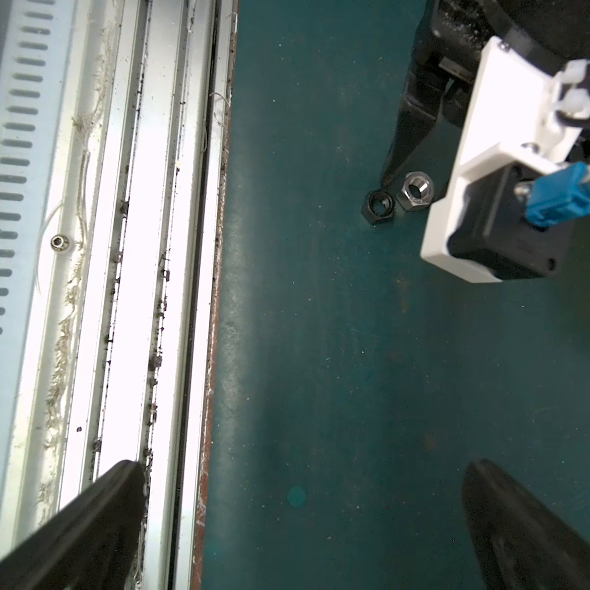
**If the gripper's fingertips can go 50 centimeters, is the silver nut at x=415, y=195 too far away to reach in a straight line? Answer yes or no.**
no

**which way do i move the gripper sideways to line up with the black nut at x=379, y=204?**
right

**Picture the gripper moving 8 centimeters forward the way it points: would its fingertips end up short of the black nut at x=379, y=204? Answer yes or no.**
yes

